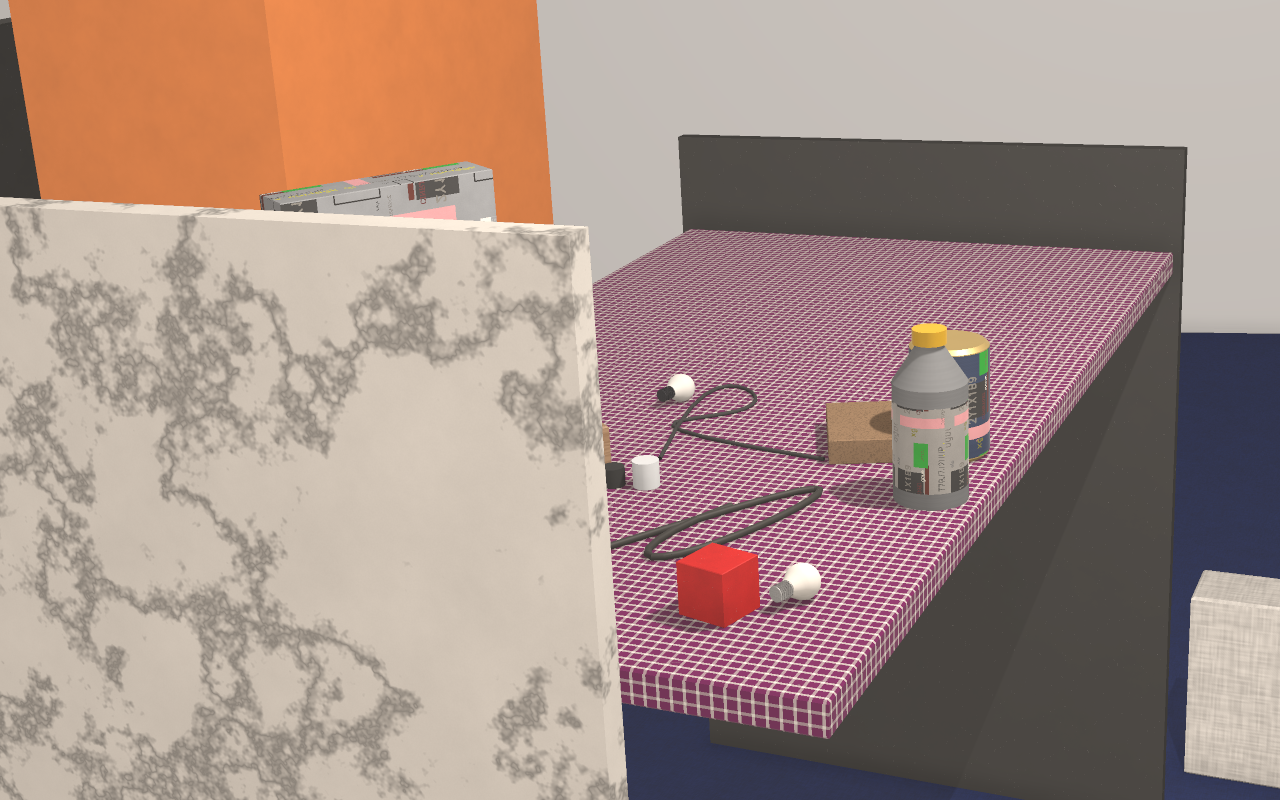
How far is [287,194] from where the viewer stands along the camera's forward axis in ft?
5.232

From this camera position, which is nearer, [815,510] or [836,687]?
[836,687]

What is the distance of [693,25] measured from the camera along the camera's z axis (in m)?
4.963

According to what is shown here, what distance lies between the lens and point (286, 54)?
238.7 centimetres

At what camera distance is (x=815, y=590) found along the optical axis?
140.5 centimetres

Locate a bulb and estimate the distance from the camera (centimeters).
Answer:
(797, 583), 139.9 centimeters

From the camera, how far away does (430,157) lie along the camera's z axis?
2.722m

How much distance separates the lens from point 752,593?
139.7cm

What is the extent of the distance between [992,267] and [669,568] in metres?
1.005

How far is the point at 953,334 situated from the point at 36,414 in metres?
0.925

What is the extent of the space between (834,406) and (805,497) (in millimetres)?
183

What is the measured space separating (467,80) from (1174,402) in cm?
116.1

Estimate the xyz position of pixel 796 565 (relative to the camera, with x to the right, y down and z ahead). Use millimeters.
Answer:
(122, 129, 1410)

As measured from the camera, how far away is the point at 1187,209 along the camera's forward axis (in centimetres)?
478.4

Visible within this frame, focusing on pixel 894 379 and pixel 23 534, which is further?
pixel 894 379

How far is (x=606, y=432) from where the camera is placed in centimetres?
172.2

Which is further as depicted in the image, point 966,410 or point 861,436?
point 861,436

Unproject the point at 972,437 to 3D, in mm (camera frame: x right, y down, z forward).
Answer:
(306, 35, 1669)
